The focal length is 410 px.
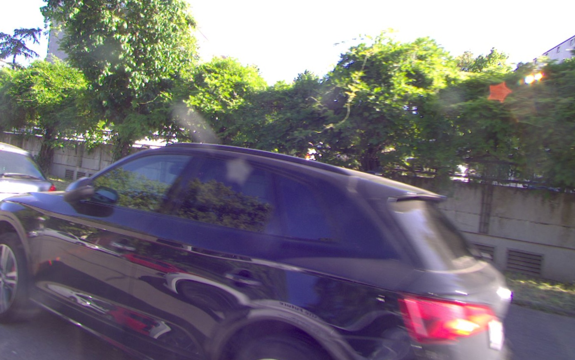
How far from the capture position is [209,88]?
11.1 metres

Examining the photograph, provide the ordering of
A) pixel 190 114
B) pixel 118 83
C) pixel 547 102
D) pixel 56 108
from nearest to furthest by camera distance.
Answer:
pixel 547 102, pixel 190 114, pixel 118 83, pixel 56 108

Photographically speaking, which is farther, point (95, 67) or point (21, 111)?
point (21, 111)

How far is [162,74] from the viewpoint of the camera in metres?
11.9

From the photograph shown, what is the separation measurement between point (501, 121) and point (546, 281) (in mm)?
3018

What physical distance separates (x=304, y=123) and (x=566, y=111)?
16.4ft

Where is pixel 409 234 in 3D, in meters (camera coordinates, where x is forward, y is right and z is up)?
(2.08, 0.62, -0.27)

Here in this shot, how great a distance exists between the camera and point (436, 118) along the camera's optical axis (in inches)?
316

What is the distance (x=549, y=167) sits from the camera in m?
6.94

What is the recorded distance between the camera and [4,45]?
3704 centimetres

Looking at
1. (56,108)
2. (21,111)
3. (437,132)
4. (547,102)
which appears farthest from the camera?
(21,111)

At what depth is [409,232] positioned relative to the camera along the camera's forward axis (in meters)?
2.08

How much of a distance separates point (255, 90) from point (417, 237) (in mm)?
9563

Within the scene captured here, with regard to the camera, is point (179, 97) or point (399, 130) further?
point (179, 97)

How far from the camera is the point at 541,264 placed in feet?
26.8

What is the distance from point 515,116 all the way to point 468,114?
0.93 meters

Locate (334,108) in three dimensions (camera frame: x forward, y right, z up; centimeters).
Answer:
(936, 107, 158)

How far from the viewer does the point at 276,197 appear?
229 cm

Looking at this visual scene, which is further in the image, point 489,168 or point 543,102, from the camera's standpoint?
point 489,168

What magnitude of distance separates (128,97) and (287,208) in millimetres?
10731

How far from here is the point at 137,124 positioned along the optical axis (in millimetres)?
11463

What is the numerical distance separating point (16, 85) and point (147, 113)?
8704 mm

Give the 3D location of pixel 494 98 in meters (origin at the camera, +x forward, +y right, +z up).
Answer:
(7.33, 3.74, 1.42)
